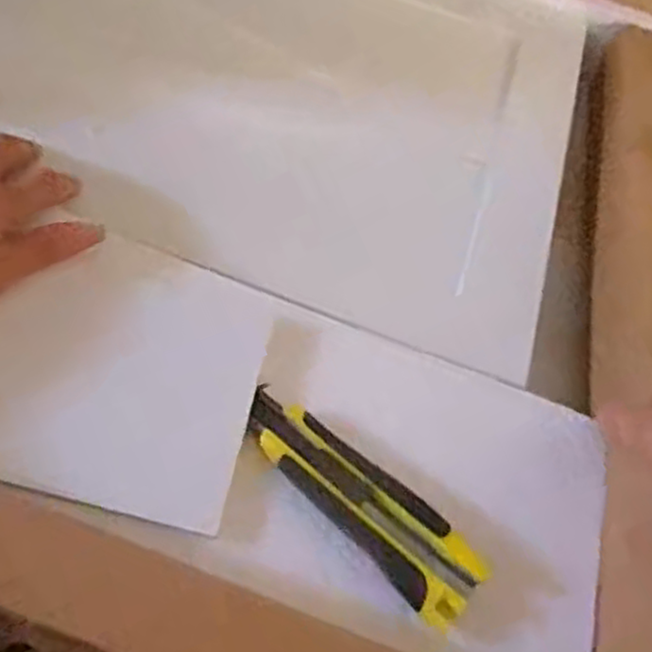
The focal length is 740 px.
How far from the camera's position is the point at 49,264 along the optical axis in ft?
1.26

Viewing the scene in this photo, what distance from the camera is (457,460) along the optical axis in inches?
15.37

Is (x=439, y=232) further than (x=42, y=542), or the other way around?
(x=439, y=232)

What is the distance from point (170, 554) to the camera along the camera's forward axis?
0.32 meters

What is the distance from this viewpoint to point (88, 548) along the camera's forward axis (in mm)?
310

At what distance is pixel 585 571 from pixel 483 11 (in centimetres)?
45.1

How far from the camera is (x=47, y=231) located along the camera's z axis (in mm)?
388

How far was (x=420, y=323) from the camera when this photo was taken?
1.567 ft

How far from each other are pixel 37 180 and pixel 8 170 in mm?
18

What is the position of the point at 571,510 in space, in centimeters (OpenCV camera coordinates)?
(12.1, 9.2, 38.3)

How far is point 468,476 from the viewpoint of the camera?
387mm

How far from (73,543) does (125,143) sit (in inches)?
10.88

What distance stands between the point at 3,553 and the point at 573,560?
10.36 inches

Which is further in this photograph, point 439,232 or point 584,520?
point 439,232

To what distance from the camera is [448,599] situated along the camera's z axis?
0.34 m

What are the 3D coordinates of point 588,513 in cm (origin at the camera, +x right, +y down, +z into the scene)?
(13.0, 9.3, 38.4)

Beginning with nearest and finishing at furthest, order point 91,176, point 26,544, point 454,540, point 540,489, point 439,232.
point 26,544 → point 454,540 → point 540,489 → point 91,176 → point 439,232

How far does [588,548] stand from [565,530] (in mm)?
13

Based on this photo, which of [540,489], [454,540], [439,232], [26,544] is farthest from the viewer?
[439,232]

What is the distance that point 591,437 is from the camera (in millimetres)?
406

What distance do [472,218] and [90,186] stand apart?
0.26 m

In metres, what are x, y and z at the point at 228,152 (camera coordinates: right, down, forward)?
(-0.066, -0.117, 0.488)

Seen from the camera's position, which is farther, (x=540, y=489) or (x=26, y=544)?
(x=540, y=489)
